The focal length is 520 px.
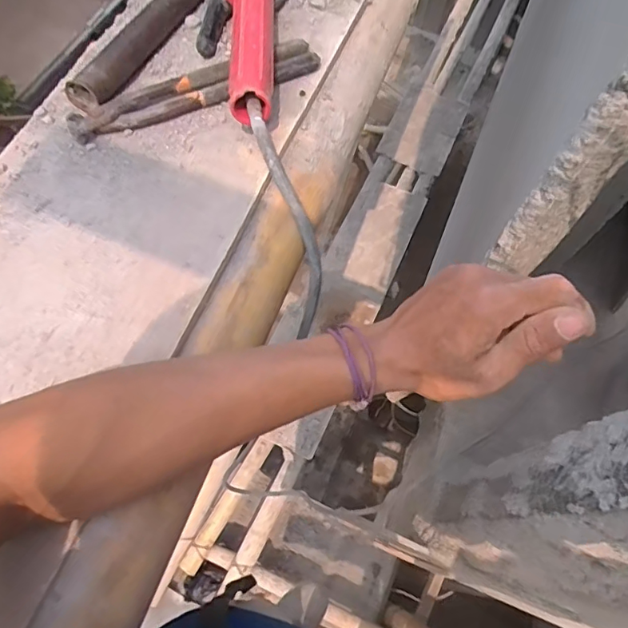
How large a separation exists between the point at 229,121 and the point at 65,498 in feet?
1.06

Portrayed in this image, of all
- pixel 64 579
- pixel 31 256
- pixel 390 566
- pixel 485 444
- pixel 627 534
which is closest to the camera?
pixel 64 579

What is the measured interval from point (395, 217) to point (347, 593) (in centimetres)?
194.2

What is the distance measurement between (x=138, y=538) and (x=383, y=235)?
8.749ft

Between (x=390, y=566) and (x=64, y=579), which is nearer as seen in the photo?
(x=64, y=579)

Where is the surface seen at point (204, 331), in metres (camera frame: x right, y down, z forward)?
(-0.079, 0.013, 0.374)

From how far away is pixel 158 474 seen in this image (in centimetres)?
29.2

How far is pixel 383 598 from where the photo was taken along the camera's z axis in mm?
2429

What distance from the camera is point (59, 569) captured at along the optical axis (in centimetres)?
29.6

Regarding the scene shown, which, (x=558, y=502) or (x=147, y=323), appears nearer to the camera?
(x=147, y=323)

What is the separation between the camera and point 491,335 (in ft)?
0.96

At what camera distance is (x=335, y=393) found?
320 millimetres

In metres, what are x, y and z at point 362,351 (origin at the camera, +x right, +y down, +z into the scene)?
(0.030, 0.024, 0.325)

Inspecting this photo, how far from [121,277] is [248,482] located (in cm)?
213.9

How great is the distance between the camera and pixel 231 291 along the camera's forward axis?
0.39m

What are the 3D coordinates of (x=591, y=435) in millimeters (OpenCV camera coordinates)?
(301, 132, 562)

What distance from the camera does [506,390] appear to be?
1.12 metres

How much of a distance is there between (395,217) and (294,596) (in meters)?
2.11

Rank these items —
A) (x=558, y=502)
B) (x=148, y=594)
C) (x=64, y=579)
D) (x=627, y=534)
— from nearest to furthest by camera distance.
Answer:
(x=64, y=579) < (x=148, y=594) < (x=627, y=534) < (x=558, y=502)

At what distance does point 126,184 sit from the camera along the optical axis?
0.42m

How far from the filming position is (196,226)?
398 millimetres

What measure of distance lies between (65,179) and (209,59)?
0.581 feet
